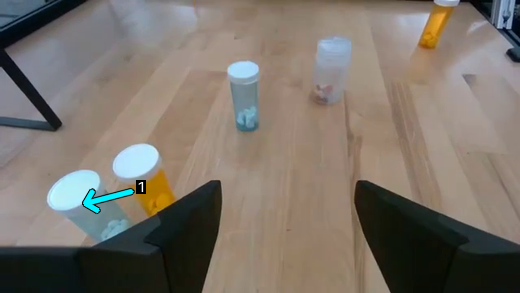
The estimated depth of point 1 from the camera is 135 millimetres.
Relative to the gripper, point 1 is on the left.
